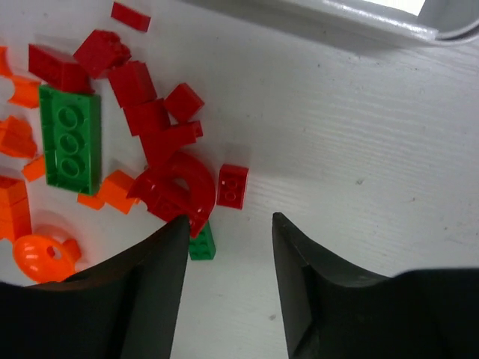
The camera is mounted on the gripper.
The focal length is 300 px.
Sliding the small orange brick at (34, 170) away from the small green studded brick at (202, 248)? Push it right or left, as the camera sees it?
Left
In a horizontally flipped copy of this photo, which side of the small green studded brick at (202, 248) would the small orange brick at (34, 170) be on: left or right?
Right
